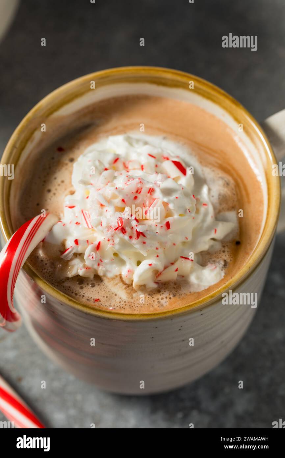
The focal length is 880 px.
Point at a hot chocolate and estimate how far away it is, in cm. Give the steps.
Location: (126, 181)
Opposite edges: (13, 218), (262, 192)
Apparent size = √((262 − 13)² + (218 − 192)²) = 250 px
Actual size ≈ 7.9 cm
Distance = focal length × actual size ÷ apparent size = 880 × 7.9 ÷ 250 = 27.8 cm
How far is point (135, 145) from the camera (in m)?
0.289
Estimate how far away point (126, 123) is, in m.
0.308
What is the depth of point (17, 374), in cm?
33.3
